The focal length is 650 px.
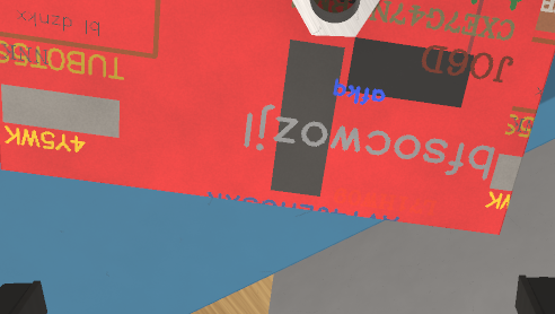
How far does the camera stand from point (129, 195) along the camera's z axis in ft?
1.214

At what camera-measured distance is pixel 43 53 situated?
9.53 inches

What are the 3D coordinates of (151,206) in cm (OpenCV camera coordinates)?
(-7.0, 2.7, 37.2)

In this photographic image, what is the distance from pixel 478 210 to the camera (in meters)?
0.258

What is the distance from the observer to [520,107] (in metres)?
0.236

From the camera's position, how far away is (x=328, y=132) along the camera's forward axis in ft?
0.811

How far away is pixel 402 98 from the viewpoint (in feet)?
0.782

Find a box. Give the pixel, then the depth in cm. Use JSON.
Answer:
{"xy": [217, 46], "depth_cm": 23.5}

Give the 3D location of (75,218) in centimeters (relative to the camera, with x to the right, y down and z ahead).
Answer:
(-11.3, 3.4, 38.0)

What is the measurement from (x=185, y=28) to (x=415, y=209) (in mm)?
115

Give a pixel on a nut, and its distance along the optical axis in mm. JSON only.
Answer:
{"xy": [334, 19], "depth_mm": 217}

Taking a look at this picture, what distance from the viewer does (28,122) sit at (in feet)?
0.838

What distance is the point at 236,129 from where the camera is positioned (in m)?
0.250
